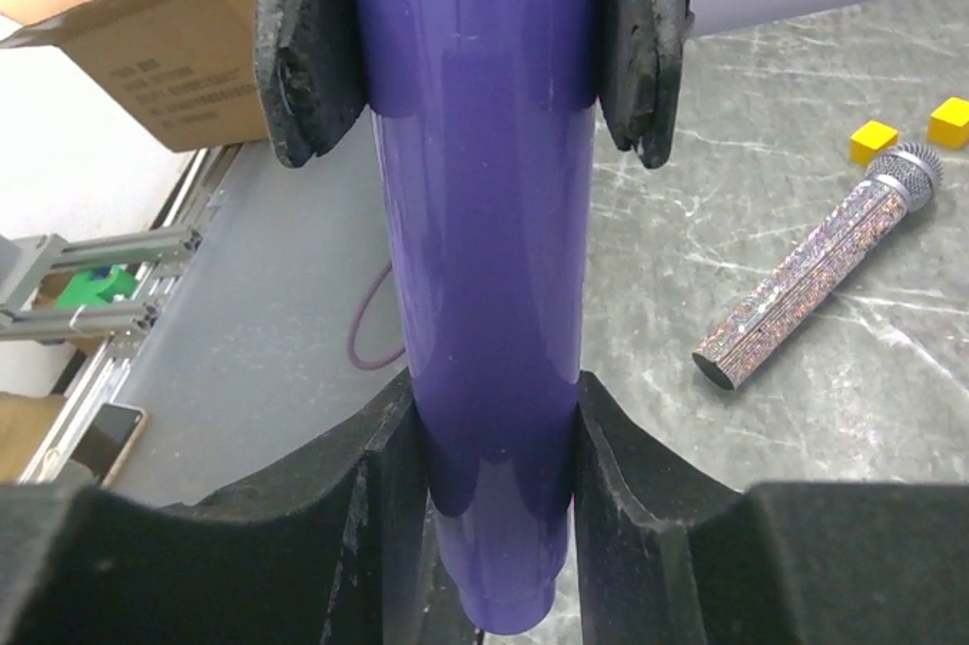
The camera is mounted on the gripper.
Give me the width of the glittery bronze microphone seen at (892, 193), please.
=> 37 mm
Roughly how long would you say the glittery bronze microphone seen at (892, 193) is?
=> 231 mm
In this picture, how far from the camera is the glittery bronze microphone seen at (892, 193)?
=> 438 mm
